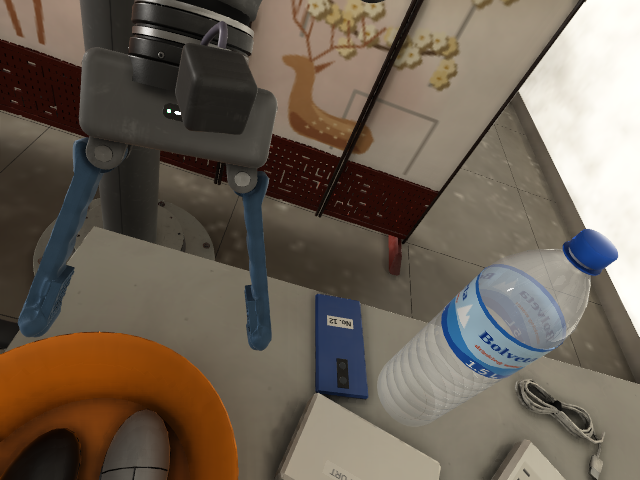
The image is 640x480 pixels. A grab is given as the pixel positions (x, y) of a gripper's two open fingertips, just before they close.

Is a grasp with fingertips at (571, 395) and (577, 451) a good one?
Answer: Yes

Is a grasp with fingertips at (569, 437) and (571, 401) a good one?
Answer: Yes

